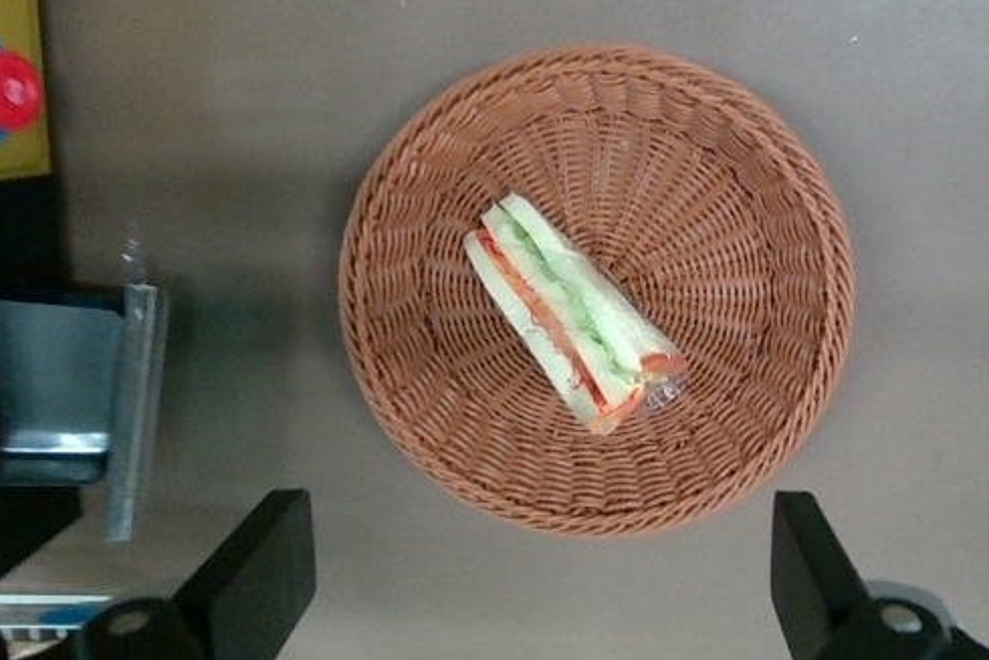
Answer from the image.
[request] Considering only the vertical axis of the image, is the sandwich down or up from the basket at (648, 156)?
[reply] Down
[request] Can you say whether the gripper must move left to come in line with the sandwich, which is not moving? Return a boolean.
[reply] False
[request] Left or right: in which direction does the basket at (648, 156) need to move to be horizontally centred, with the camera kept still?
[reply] Left
